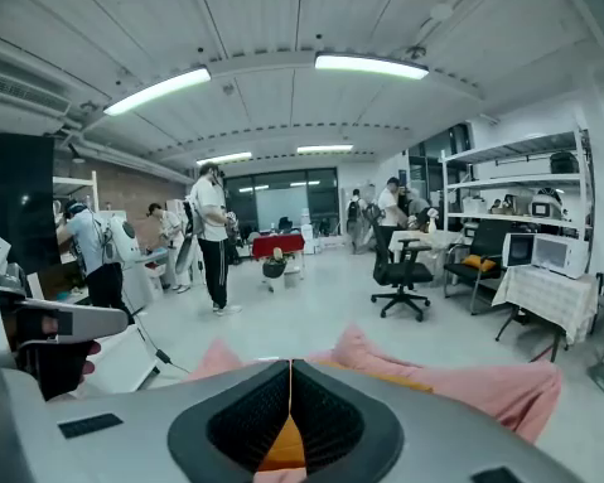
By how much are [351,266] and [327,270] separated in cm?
49.0

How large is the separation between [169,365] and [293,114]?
385.8 cm

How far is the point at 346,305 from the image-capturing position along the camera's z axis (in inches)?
81.91

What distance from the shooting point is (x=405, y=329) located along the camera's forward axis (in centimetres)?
148.6

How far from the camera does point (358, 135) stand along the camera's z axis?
369.2cm

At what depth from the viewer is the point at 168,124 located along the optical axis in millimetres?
2497

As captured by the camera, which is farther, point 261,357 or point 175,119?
point 175,119

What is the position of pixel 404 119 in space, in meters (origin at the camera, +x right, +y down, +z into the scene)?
(1.985, -2.423, 3.264)

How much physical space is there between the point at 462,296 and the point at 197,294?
3.790 metres

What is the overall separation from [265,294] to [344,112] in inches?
131.89

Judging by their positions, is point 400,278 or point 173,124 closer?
point 400,278

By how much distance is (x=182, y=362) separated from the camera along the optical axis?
1192 millimetres

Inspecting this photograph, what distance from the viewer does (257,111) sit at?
9.267 ft

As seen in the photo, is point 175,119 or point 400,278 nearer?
point 400,278

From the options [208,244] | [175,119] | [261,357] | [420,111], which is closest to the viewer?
[261,357]

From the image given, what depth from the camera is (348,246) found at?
17.198ft

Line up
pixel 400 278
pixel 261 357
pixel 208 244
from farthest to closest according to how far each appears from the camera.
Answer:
pixel 208 244, pixel 400 278, pixel 261 357

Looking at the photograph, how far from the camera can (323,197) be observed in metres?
5.329

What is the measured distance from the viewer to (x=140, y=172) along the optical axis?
314.9cm

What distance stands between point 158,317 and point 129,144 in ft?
10.320

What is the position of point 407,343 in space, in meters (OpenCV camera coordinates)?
(0.868, 0.794, 1.299)

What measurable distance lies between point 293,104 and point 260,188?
283.0cm

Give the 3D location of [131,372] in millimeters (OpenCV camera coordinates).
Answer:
(-1124, 830, 796)
